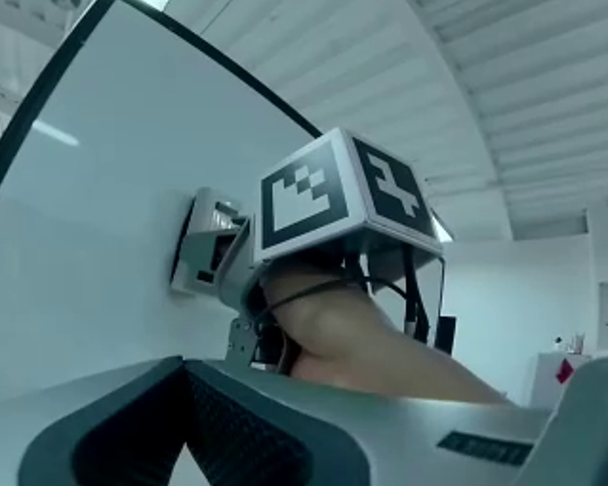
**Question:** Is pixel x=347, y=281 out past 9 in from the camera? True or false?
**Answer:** false

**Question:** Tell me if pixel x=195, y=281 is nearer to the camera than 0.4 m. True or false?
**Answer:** true

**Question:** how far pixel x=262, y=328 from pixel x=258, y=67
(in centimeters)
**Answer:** about 200.9 cm

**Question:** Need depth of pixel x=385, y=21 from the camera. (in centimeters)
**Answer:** about 136.7 cm

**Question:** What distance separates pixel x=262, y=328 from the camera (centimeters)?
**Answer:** about 18.0 cm

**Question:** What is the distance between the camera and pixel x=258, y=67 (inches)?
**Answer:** about 68.8 in

